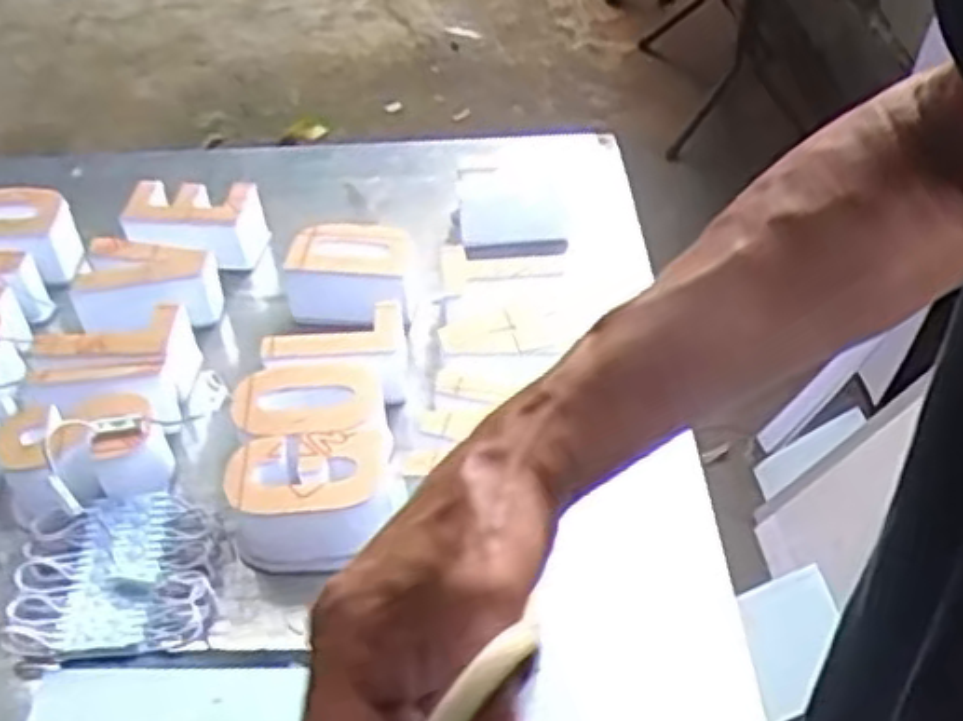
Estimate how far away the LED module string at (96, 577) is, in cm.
58.6
